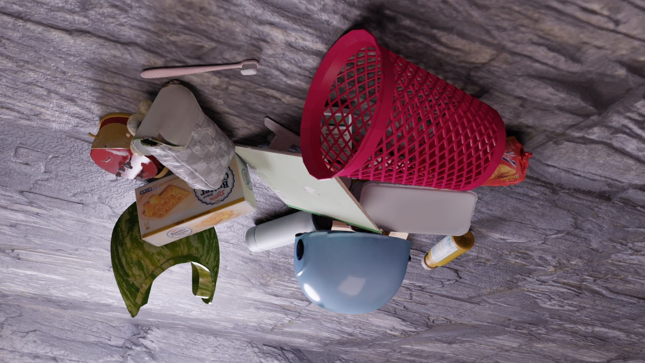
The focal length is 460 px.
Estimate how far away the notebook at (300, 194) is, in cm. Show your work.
Opposite edges: (239, 146), (379, 232)
True span parallel to the image plane ≈ 27.6 cm
Span in pixels = √((379 - 239)² + (232 - 146)²) = 164 px
Depth = focal length × true span / span in pixels = 460 × 27.6 / 164 = 77.4 cm
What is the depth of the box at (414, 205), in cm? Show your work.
Opposite edges: (352, 191), (476, 203)
True span parallel to the image plane ≈ 22.7 cm
Span in pixels = √((476 - 352)² + (203 - 191)²) = 125 px
Depth = focal length × true span / span in pixels = 460 × 22.7 / 125 = 83.5 cm
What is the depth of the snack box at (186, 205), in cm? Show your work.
Opposite edges: (138, 220), (250, 179)
True span parallel to the image plane ≈ 21.8 cm
Span in pixels = √((250 - 138)² + (220 - 179)²) = 119 px
Depth = focal length × true span / span in pixels = 460 × 21.8 / 119 = 84.3 cm
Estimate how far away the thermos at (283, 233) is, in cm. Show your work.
Opposite edges: (247, 246), (331, 219)
True span parallel to the image plane ≈ 20.2 cm
Span in pixels = √((331 - 247)² + (246 - 219)²) = 88 px
Depth = focal length × true span / span in pixels = 460 × 20.2 / 88 = 105.6 cm
